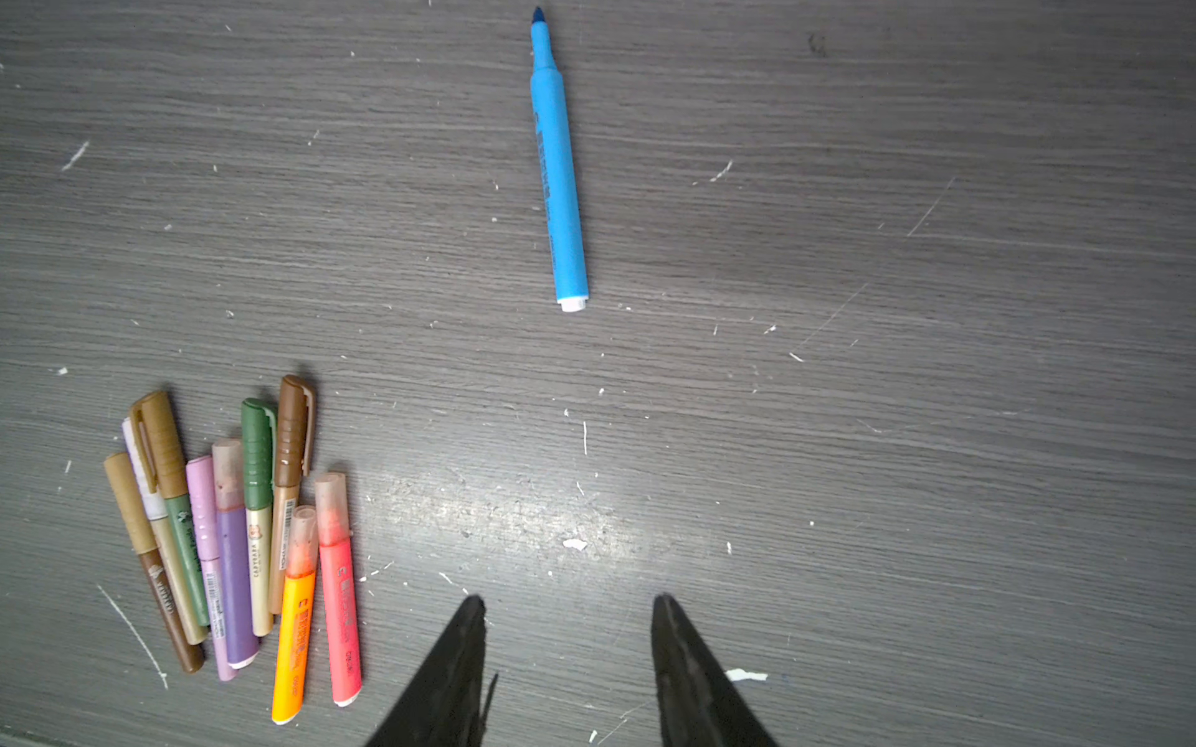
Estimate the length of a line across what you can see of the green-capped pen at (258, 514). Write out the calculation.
Actual size ≈ 13.9 cm
Endpoints: (258, 399), (258, 636)
Apparent size = 636 − 399 = 237 px
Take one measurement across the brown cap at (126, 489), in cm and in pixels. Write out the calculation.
Actual size ≈ 5.9 cm
Endpoints: (114, 454), (148, 551)
Apparent size = √((148 − 114)² + (551 − 454)²) = 103 px
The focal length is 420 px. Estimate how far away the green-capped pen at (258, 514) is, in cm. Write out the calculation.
Distance = focal length × actual size ÷ apparent size = 420 × 13.9 ÷ 237 = 24.6 cm
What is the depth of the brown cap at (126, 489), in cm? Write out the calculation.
Distance = focal length × actual size ÷ apparent size = 420 × 5.9 ÷ 103 = 24.1 cm
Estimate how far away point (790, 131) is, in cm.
18.9
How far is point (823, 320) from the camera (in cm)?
19.8
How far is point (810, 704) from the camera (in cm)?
22.6
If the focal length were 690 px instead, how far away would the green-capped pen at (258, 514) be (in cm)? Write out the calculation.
Distance = focal length × actual size ÷ apparent size = 690 × 13.9 ÷ 237 = 40.5 cm
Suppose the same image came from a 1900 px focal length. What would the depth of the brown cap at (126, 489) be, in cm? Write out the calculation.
Distance = focal length × actual size ÷ apparent size = 1900 × 5.9 ÷ 103 = 108.8 cm
